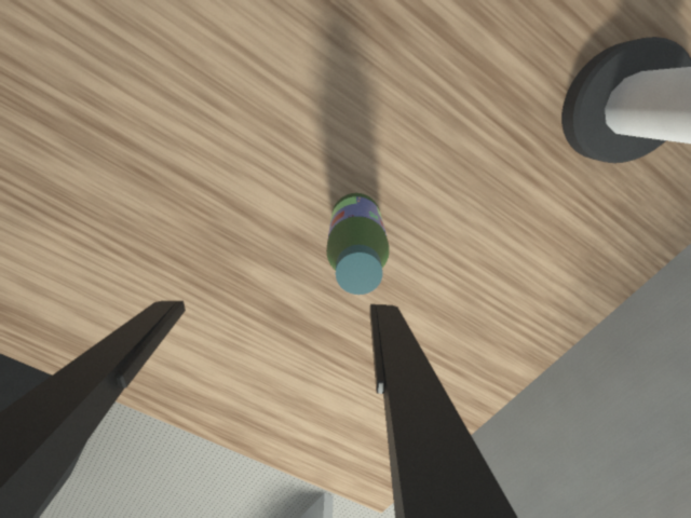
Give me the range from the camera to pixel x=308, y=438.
0.456 meters from the camera.
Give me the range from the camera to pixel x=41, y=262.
0.355 meters from the camera.
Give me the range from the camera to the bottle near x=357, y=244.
0.230 meters from the camera.
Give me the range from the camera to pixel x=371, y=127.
0.299 meters from the camera.
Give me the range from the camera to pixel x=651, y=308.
0.560 meters from the camera.
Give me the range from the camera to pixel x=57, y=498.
1.552 meters from the camera.
